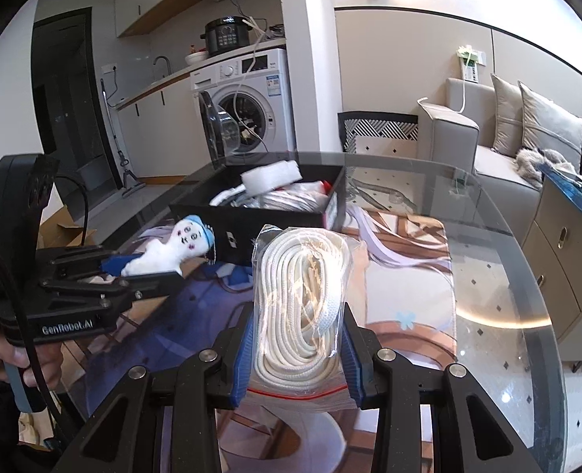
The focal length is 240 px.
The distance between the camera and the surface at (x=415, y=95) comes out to 1216 mm.
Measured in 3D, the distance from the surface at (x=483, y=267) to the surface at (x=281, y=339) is 253 mm.
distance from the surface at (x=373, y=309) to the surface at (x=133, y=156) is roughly 2502 mm
